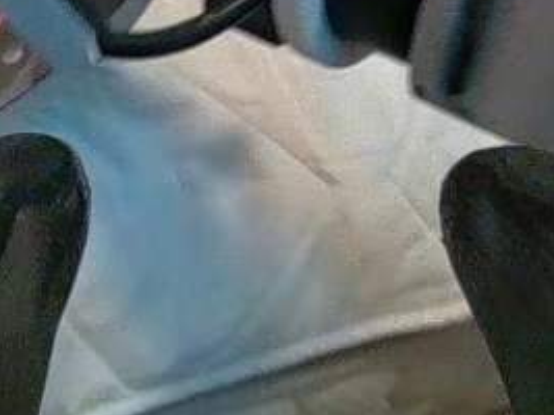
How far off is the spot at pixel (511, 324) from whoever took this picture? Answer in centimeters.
9.2 centimeters.

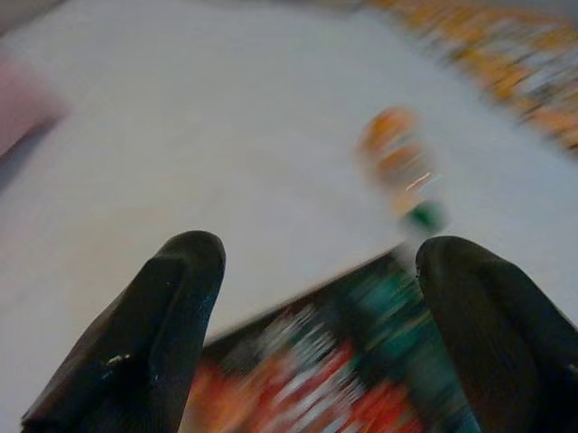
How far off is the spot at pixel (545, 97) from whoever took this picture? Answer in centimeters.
69.3 centimeters.

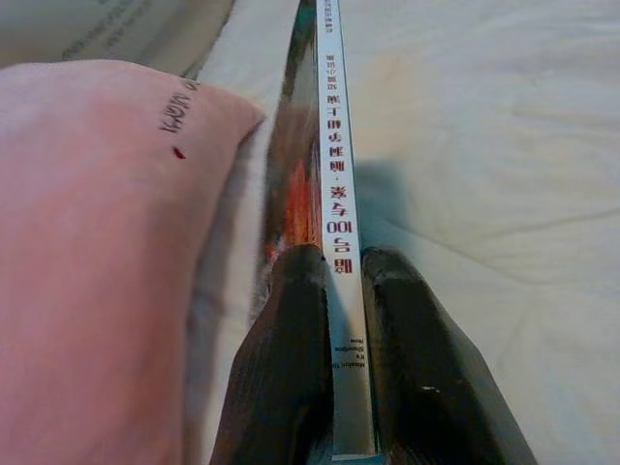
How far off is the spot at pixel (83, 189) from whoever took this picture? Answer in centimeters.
22.0 centimeters.

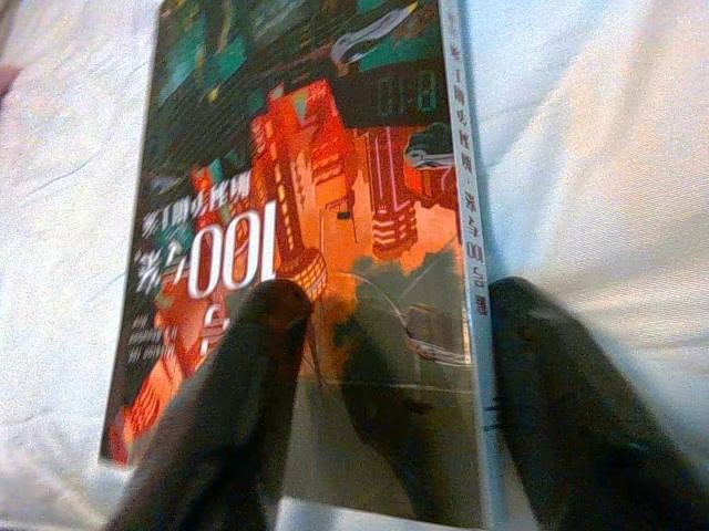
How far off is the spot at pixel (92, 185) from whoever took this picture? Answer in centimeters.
24.8 centimeters.

